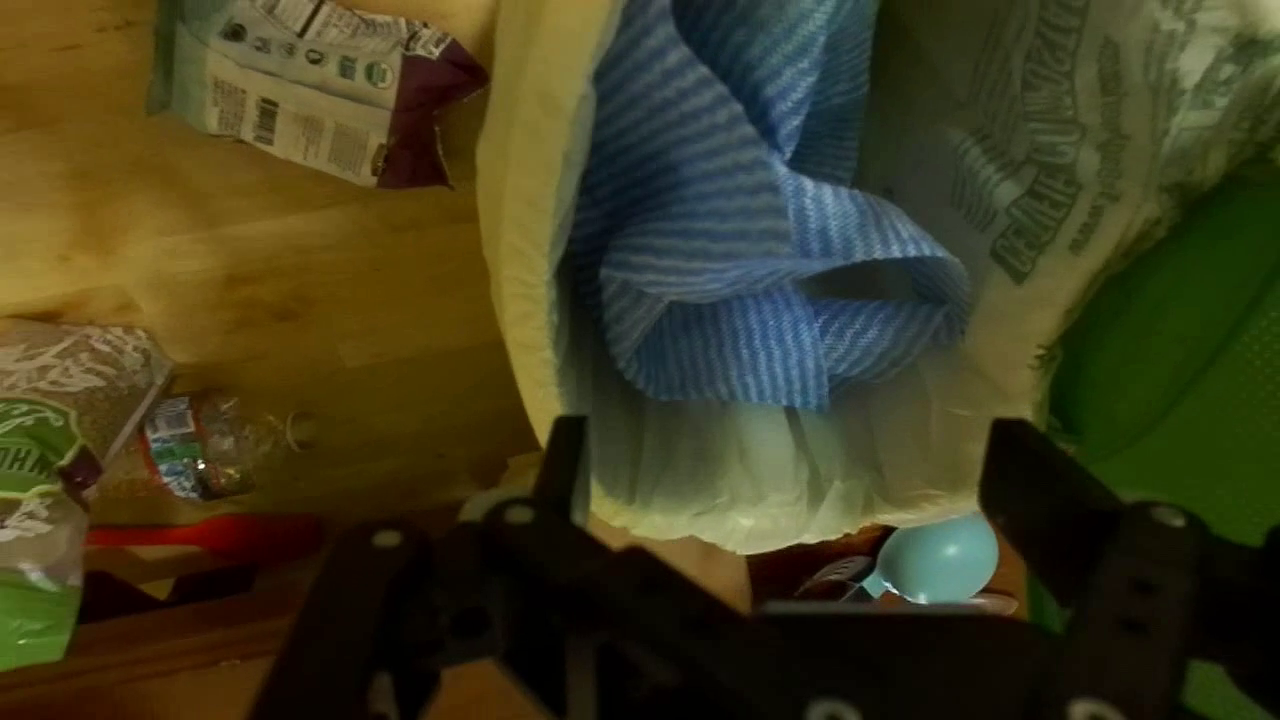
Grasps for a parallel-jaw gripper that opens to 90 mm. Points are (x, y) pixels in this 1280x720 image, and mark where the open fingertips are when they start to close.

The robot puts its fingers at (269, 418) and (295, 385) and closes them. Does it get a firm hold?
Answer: No

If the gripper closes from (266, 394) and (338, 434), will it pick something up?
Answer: Yes

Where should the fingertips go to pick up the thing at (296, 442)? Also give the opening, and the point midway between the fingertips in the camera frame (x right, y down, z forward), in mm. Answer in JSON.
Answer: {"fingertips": [[257, 394], [349, 431]], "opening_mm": 64, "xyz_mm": [-231, 34, 500]}

